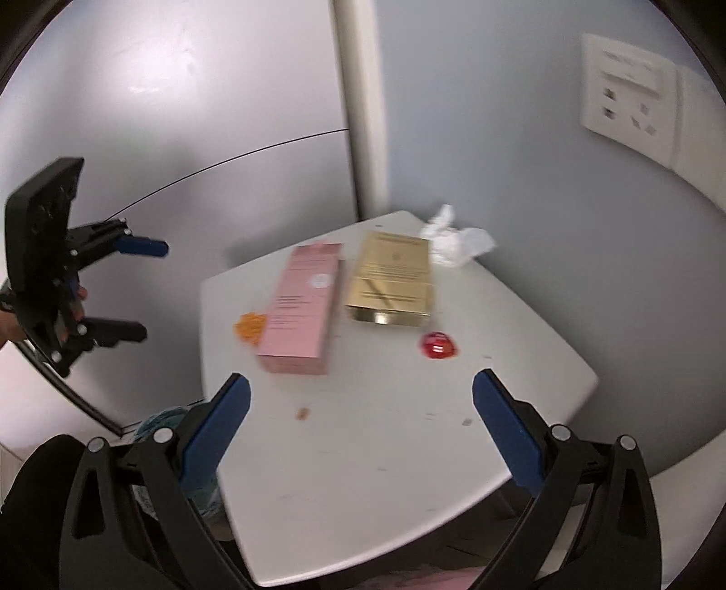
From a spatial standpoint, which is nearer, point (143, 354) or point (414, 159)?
point (414, 159)

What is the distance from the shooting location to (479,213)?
29.3 centimetres

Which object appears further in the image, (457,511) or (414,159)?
(414,159)

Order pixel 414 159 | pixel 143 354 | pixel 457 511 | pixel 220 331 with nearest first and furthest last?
1. pixel 457 511
2. pixel 220 331
3. pixel 414 159
4. pixel 143 354

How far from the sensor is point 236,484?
162 mm

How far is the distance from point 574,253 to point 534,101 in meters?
0.14

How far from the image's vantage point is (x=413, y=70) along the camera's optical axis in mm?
261

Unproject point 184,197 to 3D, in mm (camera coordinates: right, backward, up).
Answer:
(-280, -354, 167)

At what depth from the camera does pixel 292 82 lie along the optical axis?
1.041ft

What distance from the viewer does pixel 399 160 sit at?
0.39m

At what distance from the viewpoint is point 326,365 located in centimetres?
23.6

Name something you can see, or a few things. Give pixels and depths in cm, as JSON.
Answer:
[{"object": "white table", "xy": [536, 381], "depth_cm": 19.7}, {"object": "gold box", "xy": [393, 279], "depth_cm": 26.0}]

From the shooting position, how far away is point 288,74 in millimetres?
306

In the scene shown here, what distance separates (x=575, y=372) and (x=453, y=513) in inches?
6.41

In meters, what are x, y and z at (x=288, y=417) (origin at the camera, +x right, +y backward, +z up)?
(-0.058, -0.204, -0.091)

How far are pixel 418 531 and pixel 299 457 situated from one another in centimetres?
10.3

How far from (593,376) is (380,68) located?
474 millimetres

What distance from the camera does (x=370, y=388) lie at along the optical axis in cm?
21.7
